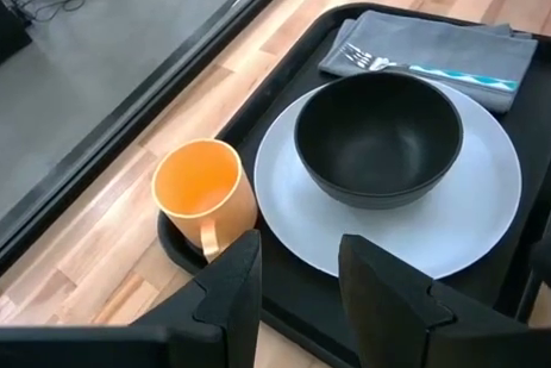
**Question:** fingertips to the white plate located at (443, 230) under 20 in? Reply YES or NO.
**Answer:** YES

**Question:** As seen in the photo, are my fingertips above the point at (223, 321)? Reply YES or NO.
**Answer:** YES

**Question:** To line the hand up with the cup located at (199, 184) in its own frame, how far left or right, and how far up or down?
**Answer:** left 3.1 in and down 3.4 in

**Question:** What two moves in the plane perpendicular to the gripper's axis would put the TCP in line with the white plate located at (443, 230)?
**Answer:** right 6.2 in and down 4.5 in

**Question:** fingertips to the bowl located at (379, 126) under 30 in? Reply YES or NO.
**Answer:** YES

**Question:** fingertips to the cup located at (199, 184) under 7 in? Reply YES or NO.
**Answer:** NO

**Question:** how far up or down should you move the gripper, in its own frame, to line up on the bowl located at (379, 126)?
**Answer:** down 1.4 in

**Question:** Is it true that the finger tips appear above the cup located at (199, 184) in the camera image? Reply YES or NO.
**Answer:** NO

